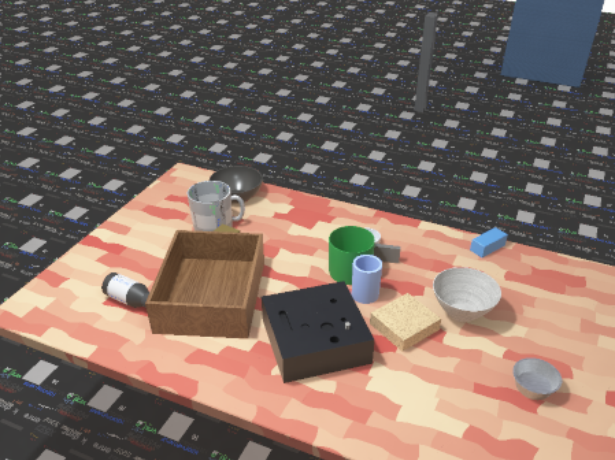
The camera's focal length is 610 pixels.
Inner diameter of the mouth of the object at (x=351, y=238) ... 9.0 centimeters
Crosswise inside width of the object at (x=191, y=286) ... 16.8 centimeters
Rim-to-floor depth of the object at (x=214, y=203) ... 9.4 centimeters
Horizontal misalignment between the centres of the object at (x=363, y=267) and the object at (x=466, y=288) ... 19.2 centimeters
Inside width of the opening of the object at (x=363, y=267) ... 4.7 centimeters
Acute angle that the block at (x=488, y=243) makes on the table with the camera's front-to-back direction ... 54°
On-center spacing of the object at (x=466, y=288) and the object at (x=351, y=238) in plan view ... 24.7 centimeters
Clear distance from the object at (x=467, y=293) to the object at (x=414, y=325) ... 1.8 centimeters
